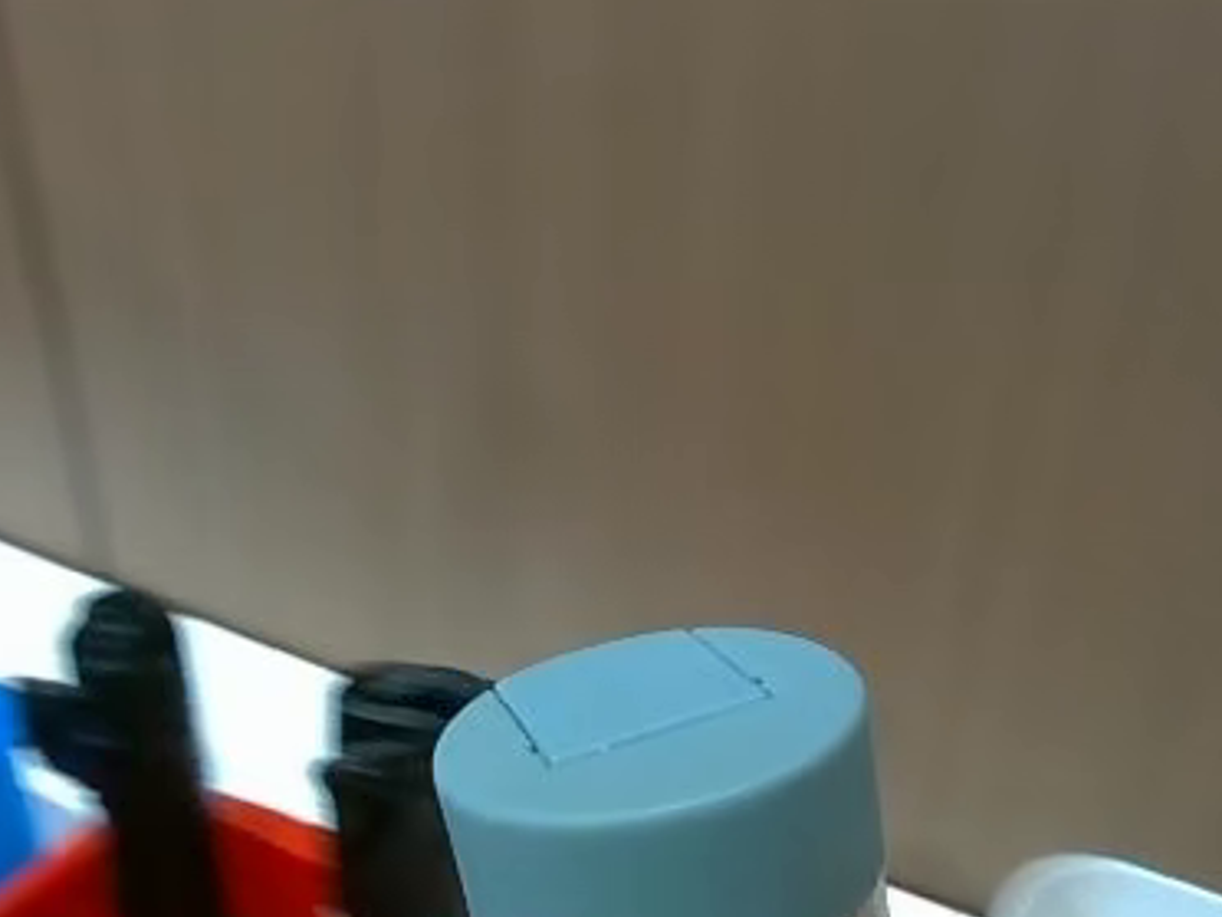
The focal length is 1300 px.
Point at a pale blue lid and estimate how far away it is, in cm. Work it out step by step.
Pixel: (655, 797)
Edges: (461, 867), (871, 760)
Size in pixels = √((871 - 461)² + (867 - 760)²) = 424 px
Physical size ≈ 4.2 cm
Distance = focal length × physical size / size in pixels = 1300 × 4.2 / 424 = 12.9 cm
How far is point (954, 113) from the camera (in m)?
0.386
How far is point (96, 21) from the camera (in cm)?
52.1
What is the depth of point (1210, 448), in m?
0.398
